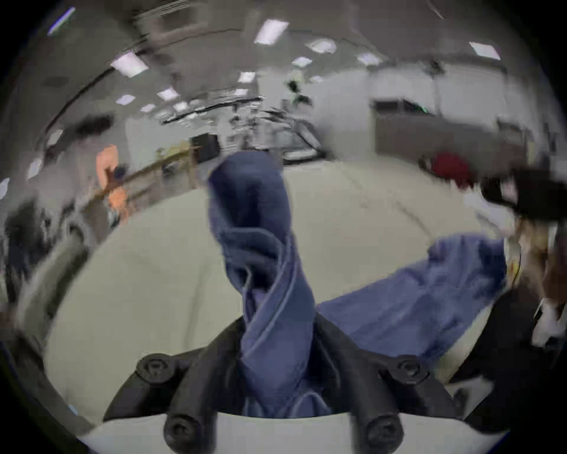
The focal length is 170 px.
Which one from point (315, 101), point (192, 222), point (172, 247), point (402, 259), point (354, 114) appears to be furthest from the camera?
point (315, 101)

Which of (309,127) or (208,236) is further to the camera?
(309,127)

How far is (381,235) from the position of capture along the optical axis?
326mm

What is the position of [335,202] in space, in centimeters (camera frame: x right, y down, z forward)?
(15.7, -7.8, 49.6)

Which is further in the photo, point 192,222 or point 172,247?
point 192,222

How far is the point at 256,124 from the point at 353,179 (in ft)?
11.609

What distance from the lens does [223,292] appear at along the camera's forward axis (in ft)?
0.861

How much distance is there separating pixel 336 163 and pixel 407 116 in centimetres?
59.5

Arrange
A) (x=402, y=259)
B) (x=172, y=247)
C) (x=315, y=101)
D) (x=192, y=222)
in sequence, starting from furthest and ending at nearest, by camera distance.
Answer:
(x=315, y=101)
(x=192, y=222)
(x=172, y=247)
(x=402, y=259)

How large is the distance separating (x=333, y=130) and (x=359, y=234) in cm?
326.1

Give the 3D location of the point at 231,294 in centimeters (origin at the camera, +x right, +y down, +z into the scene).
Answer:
(-8.6, 11.1, 25.6)

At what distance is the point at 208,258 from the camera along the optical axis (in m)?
0.347

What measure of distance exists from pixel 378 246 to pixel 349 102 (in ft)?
10.065

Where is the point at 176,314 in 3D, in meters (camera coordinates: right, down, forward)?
(-0.182, 0.148, 0.224)

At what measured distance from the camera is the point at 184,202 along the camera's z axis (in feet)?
2.544

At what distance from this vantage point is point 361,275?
0.250m

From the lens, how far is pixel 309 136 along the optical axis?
7.663 ft

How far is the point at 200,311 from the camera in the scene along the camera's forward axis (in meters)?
0.230

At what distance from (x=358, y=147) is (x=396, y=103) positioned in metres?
1.936

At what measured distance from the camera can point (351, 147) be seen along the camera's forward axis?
266.1 cm

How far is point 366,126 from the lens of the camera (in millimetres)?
2183

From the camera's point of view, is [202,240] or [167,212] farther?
[167,212]

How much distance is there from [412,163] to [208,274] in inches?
47.12
